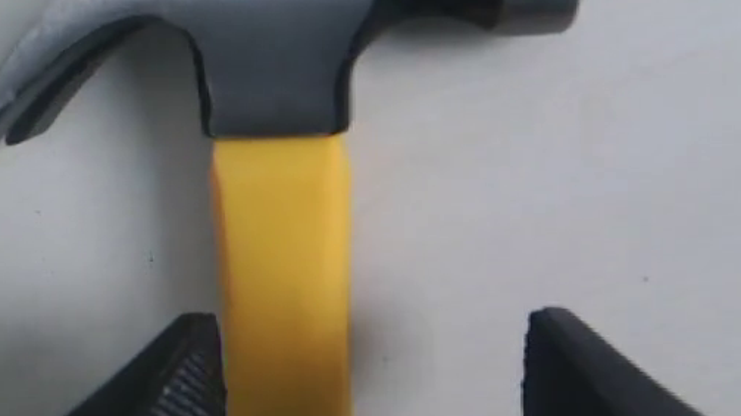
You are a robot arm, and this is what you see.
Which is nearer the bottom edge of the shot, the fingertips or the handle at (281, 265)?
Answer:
The fingertips
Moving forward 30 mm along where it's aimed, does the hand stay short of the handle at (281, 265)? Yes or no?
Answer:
No
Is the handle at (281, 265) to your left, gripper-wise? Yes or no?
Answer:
Yes
